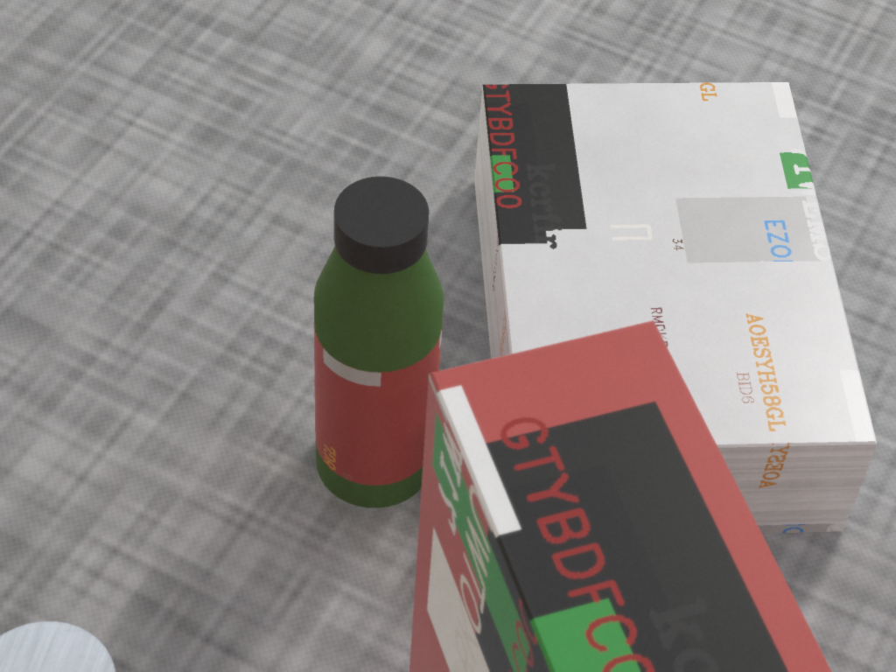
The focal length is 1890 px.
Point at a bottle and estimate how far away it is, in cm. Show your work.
Position in the image: (375, 344)
Endpoints: (314, 342), (440, 342)
Span in the image = 440 - 314 = 126 px
Actual span ≈ 4.2 cm
Depth = focal length × actual span / span in the image = 1890 × 4.2 / 126 = 63.0 cm
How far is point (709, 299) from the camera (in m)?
0.68
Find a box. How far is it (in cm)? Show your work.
Position in the image: (687, 258)
Endpoints: (487, 324), (839, 291)
Span in the image = √((839 - 487)² + (324 - 291)²) = 354 px
Actual span ≈ 13.3 cm
Depth = focal length × actual span / span in the image = 1890 × 13.3 / 354 = 71.0 cm
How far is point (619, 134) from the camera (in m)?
0.73
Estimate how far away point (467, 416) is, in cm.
45.2
